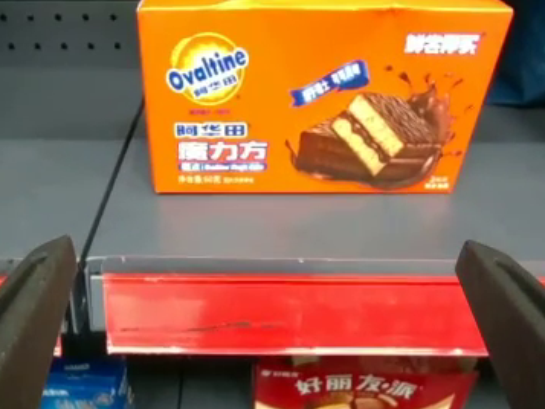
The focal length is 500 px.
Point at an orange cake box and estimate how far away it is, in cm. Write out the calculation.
Pixel: (316, 92)
Edge pixels: (145, 93), (484, 93)
Apparent size = 484 - 145 = 339 px
Physical size: about 17.1 cm
Depth = focal length * physical size / apparent size = 500 * 17.1 / 339 = 25.2 cm
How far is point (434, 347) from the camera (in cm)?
24.7
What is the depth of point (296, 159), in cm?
27.0
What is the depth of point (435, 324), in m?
0.24
